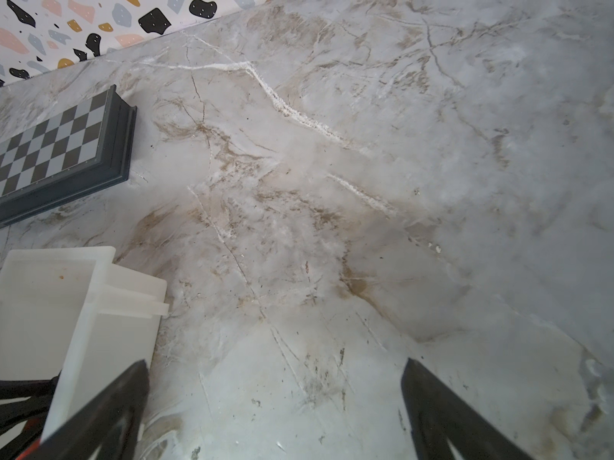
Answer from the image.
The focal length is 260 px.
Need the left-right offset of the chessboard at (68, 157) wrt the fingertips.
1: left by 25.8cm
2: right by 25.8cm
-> 1
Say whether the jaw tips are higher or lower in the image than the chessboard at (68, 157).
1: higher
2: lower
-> 2
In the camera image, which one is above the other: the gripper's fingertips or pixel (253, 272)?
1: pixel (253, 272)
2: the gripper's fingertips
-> 1
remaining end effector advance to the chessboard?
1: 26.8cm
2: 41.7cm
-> 1
